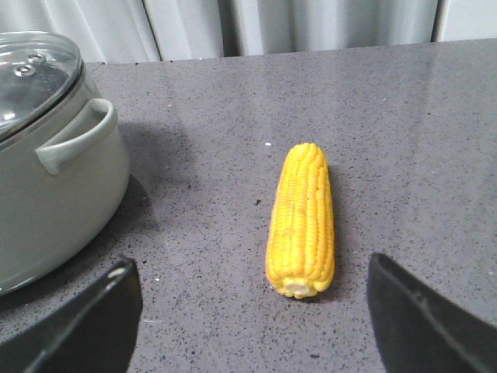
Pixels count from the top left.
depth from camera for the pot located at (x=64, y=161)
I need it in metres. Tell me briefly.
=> The pot located at (x=64, y=161) is at a depth of 0.287 m.
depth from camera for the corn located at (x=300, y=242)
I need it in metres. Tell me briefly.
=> The corn located at (x=300, y=242) is at a depth of 0.276 m.
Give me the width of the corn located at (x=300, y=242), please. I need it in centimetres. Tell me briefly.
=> Side to side, the width of the corn located at (x=300, y=242) is about 4.9 cm.
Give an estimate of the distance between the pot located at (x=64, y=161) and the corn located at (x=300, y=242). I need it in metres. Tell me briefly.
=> Between the pot located at (x=64, y=161) and the corn located at (x=300, y=242), the distance is 0.186 m.
